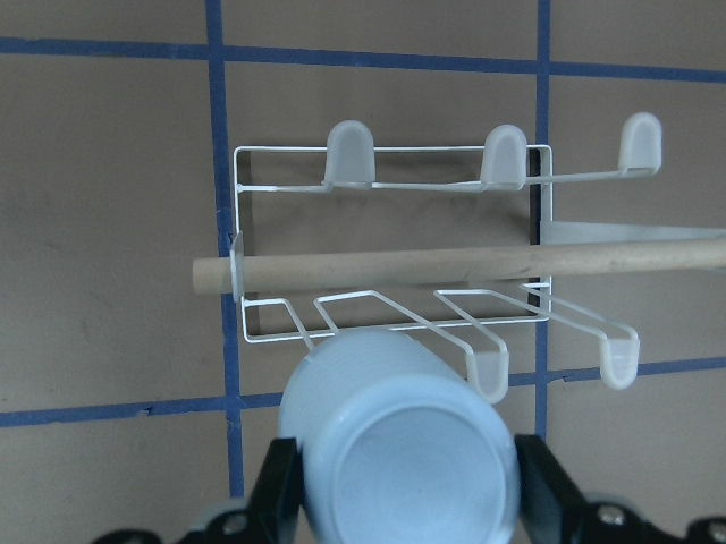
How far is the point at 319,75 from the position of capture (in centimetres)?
36.1

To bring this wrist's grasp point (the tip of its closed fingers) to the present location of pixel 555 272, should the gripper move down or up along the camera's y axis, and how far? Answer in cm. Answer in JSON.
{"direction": "up", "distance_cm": 5.7}

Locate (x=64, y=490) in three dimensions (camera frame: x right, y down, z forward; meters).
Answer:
(-0.206, 0.149, 0.359)

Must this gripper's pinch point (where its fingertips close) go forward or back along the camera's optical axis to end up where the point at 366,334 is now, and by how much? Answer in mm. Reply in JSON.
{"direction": "forward", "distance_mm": 29}

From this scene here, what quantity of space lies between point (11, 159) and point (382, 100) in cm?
24.4

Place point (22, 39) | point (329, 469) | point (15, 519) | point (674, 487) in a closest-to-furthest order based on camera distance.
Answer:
point (329, 469), point (22, 39), point (15, 519), point (674, 487)

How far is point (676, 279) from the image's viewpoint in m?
0.43

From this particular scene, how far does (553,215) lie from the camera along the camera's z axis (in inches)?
16.05

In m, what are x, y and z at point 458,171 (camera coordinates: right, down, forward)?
(0.069, -0.074, 0.387)

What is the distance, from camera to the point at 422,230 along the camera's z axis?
38.7 centimetres

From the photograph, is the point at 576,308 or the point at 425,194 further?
the point at 576,308

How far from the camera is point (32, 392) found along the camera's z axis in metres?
0.35

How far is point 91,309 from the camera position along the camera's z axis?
1.147 feet

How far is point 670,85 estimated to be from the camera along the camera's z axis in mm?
414

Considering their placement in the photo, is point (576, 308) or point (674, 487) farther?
point (674, 487)

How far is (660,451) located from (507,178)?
35.2 cm

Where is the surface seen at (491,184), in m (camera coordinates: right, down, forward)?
(0.055, -0.038, 0.229)

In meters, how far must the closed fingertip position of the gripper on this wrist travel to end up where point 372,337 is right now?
0.04

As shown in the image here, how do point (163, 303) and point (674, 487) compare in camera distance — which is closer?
point (163, 303)

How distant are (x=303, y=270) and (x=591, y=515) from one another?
0.13 meters

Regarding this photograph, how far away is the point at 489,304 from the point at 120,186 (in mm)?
273

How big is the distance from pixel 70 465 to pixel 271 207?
0.22 m

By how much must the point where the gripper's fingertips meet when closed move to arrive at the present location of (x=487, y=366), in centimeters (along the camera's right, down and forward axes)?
(4.4, -1.5, 8.0)

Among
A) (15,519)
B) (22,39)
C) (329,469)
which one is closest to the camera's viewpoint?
(329,469)

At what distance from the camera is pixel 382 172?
14.82 inches

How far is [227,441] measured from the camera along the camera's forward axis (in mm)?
377

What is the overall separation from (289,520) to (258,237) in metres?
0.25
